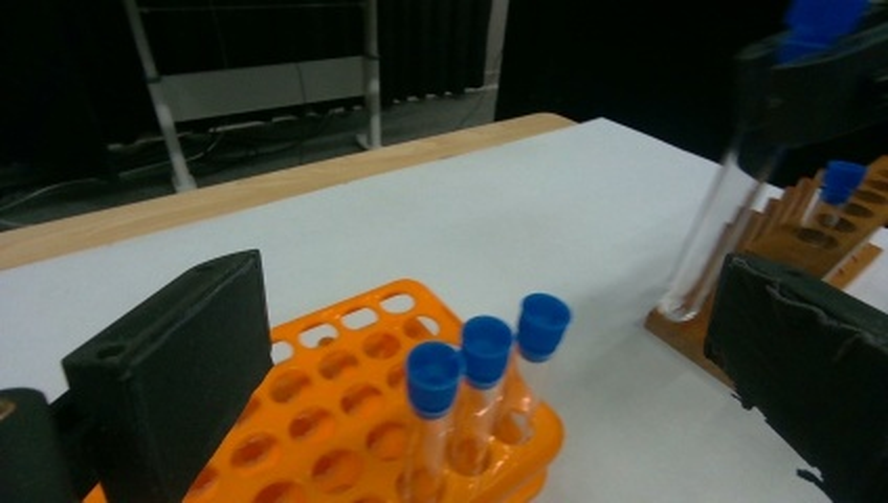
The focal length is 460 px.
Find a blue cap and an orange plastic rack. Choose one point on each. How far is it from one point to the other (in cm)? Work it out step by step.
Blue cap: pixel (543, 319), depth ~ 14.4 cm
Orange plastic rack: pixel (313, 447), depth ~ 17.5 cm
Offset in the image plane ~ 9.9 cm
Depth offset = 17.5 - 14.4 = 3.1 cm
Total distance = sqrt(offset in the image plane**2 + depth offset**2) = sqrt(9.9**2 + 3.1**2) = 10.4 cm
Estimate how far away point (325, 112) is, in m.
2.23
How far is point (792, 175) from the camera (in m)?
0.85
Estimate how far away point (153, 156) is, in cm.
182.3
